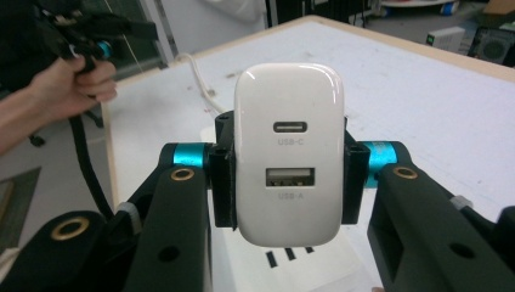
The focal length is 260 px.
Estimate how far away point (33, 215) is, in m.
1.247
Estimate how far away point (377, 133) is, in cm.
31.2
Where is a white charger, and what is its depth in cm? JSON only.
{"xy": [288, 101], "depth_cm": 8.4}
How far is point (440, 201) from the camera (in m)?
0.065
